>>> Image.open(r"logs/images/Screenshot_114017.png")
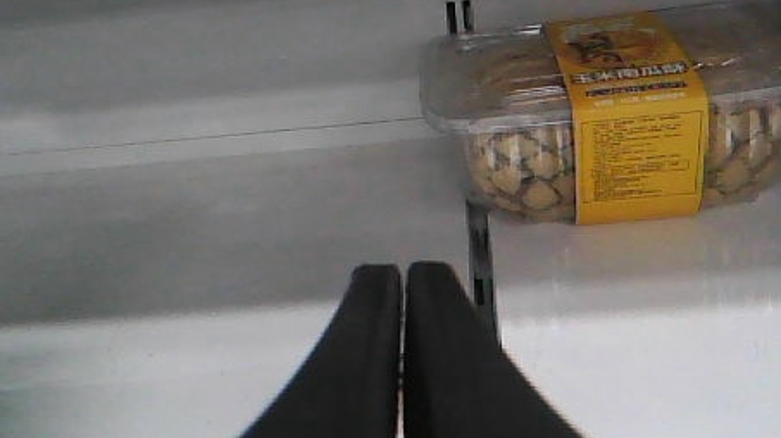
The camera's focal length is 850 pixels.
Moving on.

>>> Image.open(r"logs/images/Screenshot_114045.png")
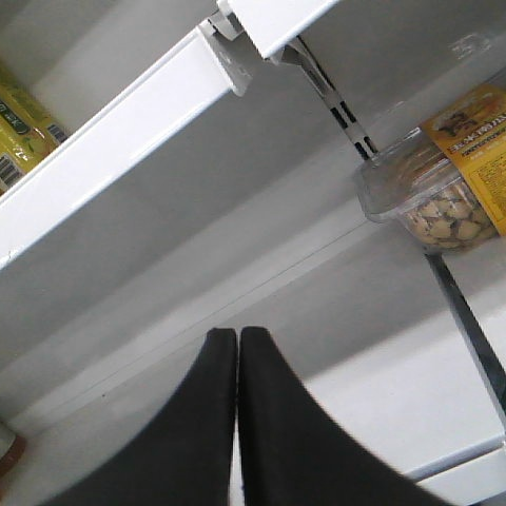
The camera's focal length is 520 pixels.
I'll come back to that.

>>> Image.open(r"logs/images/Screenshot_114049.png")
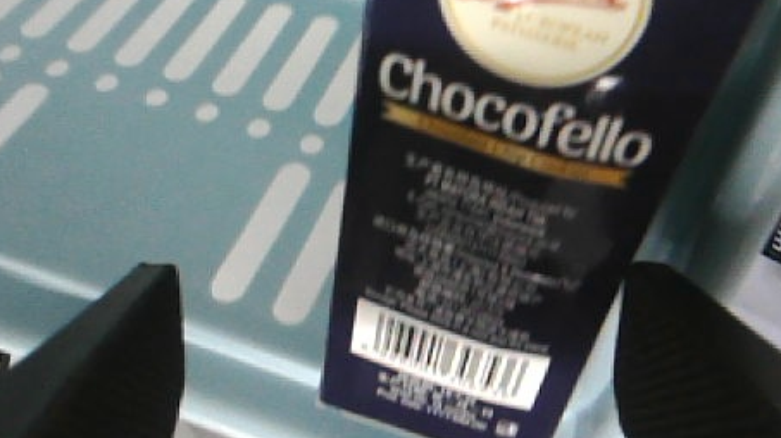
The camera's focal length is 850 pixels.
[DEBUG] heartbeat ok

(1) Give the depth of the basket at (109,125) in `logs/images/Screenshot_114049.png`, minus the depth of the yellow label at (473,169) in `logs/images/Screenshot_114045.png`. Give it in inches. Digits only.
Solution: -6.7
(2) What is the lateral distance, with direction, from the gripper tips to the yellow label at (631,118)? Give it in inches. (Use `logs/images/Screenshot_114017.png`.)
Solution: right: 5.2
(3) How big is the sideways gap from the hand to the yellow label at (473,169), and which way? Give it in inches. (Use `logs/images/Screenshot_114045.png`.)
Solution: right: 7.8
